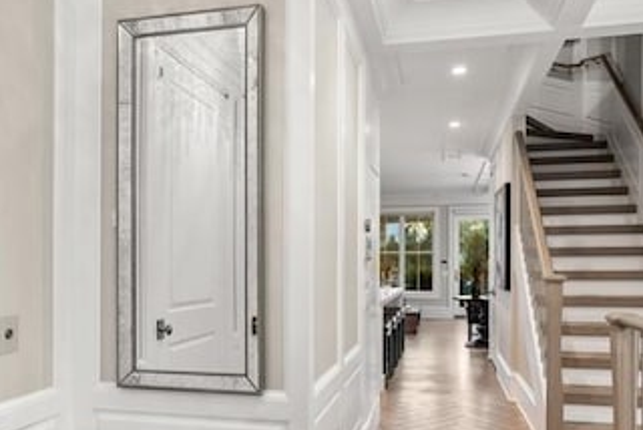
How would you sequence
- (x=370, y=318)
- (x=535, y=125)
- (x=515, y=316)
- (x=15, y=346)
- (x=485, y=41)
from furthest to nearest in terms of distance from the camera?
1. (x=535, y=125)
2. (x=515, y=316)
3. (x=370, y=318)
4. (x=485, y=41)
5. (x=15, y=346)

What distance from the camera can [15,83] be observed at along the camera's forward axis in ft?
6.75

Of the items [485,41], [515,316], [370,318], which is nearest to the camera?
[485,41]

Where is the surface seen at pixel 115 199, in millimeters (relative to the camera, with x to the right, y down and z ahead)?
(-763, -51, 2246)

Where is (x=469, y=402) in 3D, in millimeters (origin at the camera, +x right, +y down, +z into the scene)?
(1263, 1610, 4979)

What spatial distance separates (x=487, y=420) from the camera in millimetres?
4410

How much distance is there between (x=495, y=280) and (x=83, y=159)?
5439mm

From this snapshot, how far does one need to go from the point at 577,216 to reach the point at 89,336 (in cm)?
451

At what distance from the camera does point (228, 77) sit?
2214 millimetres

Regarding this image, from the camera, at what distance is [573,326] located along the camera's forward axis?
4164 millimetres

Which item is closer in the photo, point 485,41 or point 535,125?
point 485,41

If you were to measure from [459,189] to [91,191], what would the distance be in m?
9.60

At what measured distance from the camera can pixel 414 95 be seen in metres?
5.00

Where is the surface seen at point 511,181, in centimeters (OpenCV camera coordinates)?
(171, -29, 539)

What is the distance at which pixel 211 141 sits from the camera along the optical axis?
2230 mm

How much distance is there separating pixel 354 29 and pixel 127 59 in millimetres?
1319

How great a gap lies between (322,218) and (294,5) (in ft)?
2.66

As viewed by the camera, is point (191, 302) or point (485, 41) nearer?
point (191, 302)

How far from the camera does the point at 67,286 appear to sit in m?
2.24

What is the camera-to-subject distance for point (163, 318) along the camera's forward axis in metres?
2.20

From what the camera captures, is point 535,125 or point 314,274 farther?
point 535,125

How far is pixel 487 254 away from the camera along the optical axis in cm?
1118

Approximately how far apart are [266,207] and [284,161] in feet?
0.58
